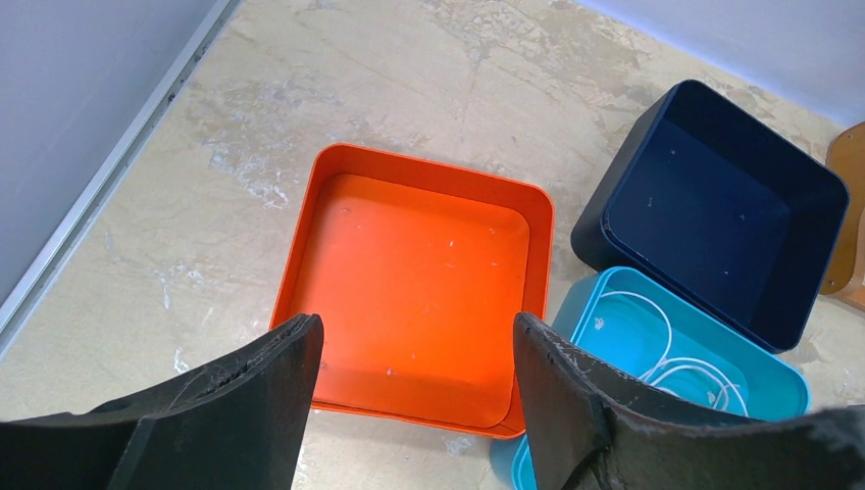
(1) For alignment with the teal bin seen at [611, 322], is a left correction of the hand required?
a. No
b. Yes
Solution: a.
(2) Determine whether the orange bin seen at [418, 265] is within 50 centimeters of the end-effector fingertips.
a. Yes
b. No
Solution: a.
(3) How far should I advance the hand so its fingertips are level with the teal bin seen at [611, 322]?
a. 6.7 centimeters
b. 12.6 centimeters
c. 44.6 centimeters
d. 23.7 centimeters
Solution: b.
